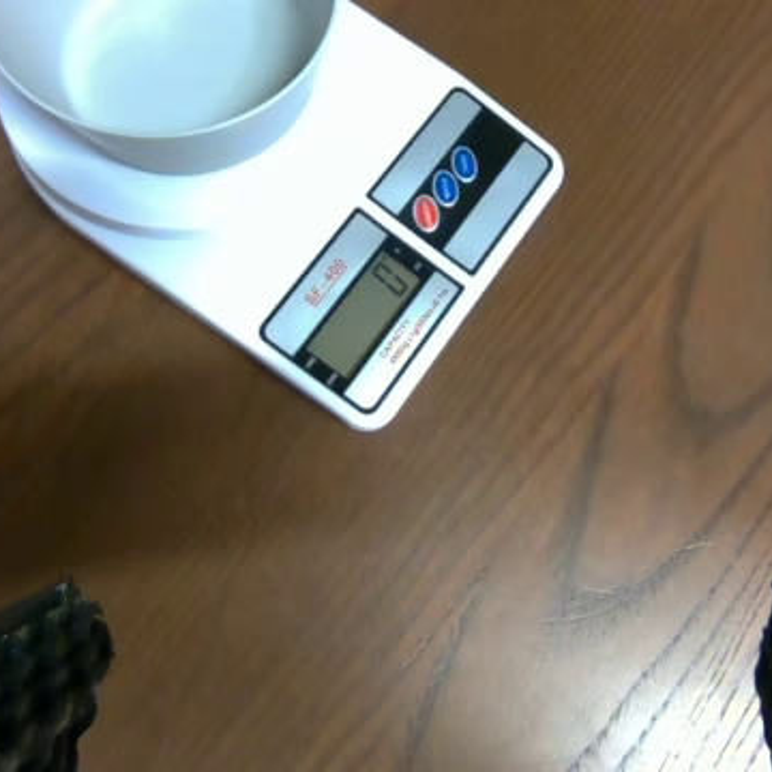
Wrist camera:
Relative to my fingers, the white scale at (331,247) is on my left.
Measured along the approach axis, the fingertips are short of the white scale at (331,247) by 206 millimetres.
